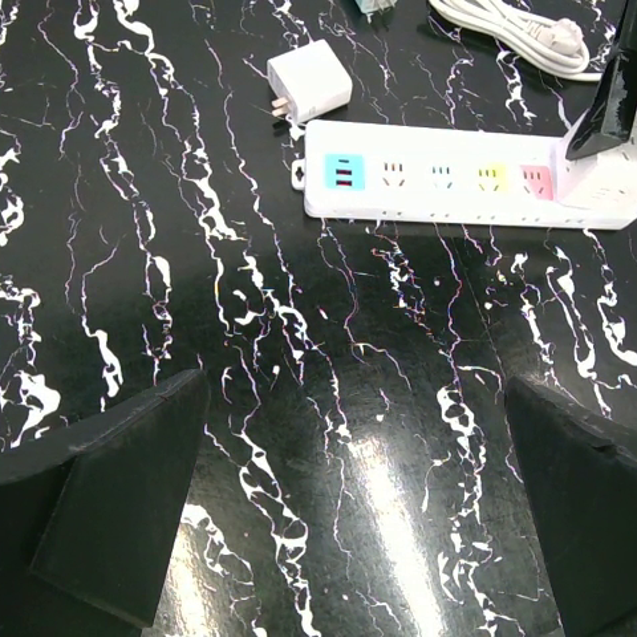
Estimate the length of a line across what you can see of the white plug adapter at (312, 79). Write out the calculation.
Physical size ~ 6.4 cm
Edge pixels: (276, 94), (344, 68)
Apparent size = sqrt((344 - 276)**2 + (94 - 68)**2) = 73 px
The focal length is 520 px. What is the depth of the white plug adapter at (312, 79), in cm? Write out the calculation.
Distance from the camera = focal length * physical size / apparent size = 520 * 6.4 / 73 = 45.6 cm
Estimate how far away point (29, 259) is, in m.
0.400
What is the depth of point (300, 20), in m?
0.495
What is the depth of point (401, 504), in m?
0.398
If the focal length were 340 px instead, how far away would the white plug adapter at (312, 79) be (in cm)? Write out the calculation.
Distance from the camera = focal length * physical size / apparent size = 340 * 6.4 / 73 = 29.8 cm
